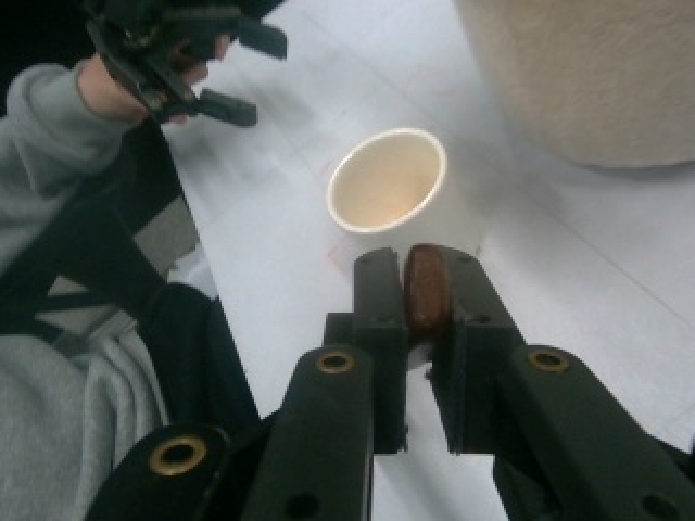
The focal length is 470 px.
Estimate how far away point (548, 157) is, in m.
0.27
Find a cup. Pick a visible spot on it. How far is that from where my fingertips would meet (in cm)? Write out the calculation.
Where the fingertips would meet: at (407, 287), depth ≈ 11.2 cm
Cup: at (396, 196), depth ≈ 27.2 cm
Forward = object depth - fingertip depth = 27.2 - 11.2 = 16.0 cm
Right of the fingertips ≈ 0.6 cm
Down from the fingertips ≈ -4.3 cm
Straight-line distance = √(forward² + right² + down²) = √(16.0² + 0.6² + (-4.3)²) = 16.6 cm
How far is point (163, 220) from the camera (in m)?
1.36
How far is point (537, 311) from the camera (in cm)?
23.2
